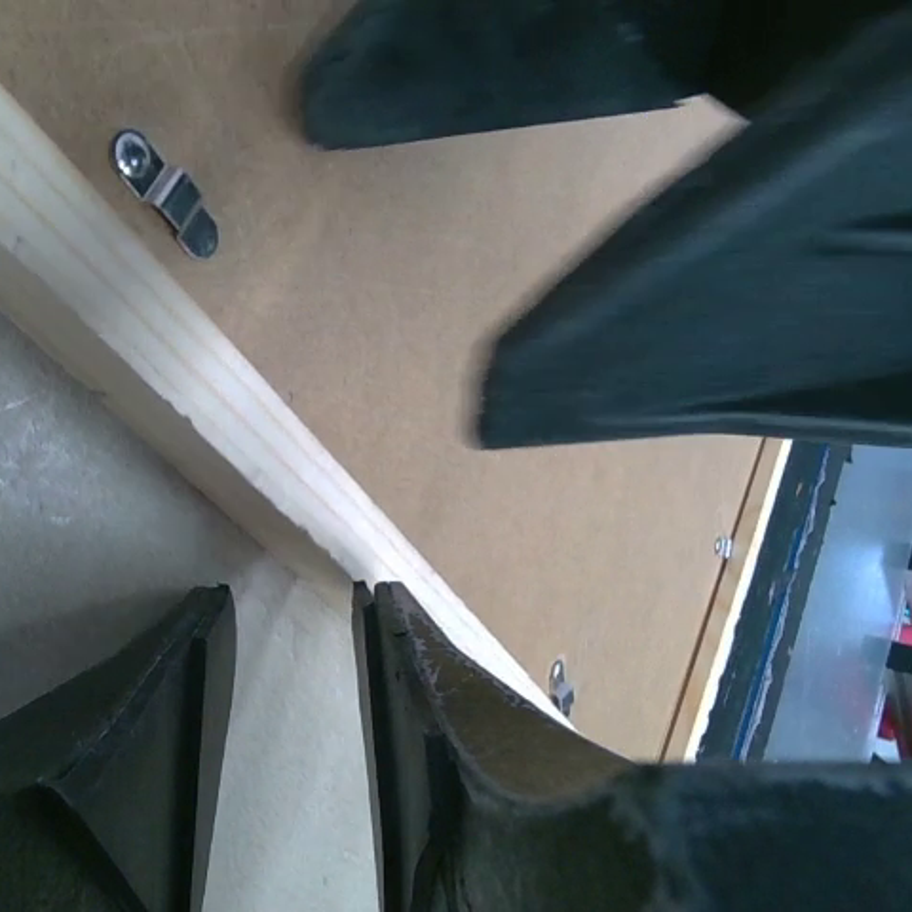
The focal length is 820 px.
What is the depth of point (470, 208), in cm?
18.6
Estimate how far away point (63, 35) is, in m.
0.109
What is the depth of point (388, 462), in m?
0.174
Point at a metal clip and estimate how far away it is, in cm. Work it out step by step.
Pixel: (158, 181)
Endpoints: (117, 135), (215, 245)
Size in pixels = sqrt((215 - 117)^2 + (245 - 135)^2) = 147 px
Actual size ≈ 2.2 cm
Distance from the camera = focal length * actual size / size in pixels = 820 * 2.2 / 147 = 12.3 cm
